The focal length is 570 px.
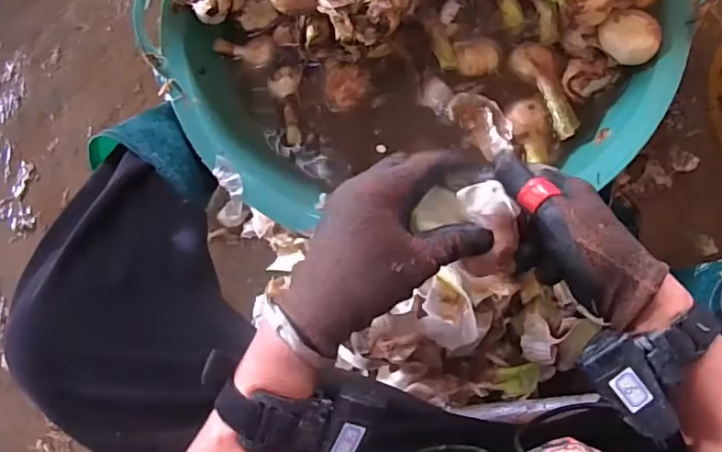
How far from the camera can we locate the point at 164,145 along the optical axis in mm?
540

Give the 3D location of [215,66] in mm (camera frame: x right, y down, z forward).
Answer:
(-168, -184, 615)

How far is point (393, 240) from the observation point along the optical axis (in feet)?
1.026

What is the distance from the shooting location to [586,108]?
54.6 centimetres

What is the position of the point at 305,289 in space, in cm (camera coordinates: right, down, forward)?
(-3.1, 3.4, 31.0)

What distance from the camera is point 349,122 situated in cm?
60.3

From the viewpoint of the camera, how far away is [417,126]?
1.920 feet

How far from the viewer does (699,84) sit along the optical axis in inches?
23.63

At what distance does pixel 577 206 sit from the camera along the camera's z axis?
314mm

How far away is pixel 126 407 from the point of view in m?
0.343

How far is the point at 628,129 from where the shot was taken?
491mm

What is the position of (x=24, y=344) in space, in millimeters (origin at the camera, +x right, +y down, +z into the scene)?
(-248, 73, 353)
